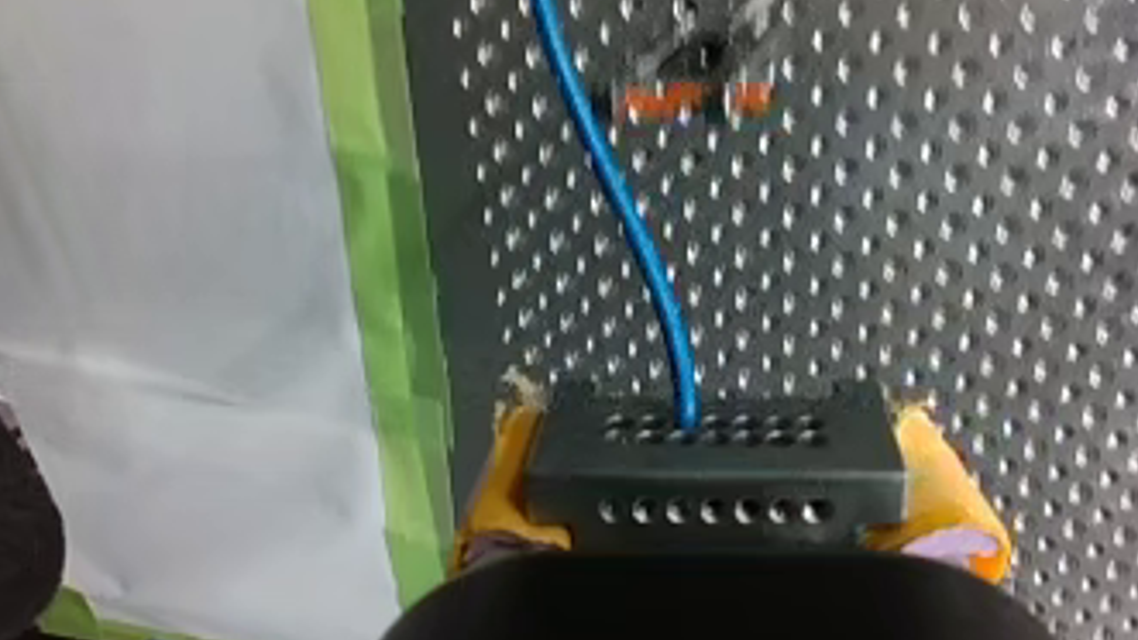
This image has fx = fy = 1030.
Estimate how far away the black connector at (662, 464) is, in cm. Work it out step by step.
Real size ≈ 4.3 cm
Opposite edges: (527, 464), (899, 464)
Size in the image = 899 − 527 = 372 px
Distance from the camera = focal length × real size / size in the image = 1030 × 4.3 / 372 = 11.9 cm
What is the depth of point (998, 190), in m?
0.378
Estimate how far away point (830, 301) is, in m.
0.418
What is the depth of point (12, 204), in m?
0.529
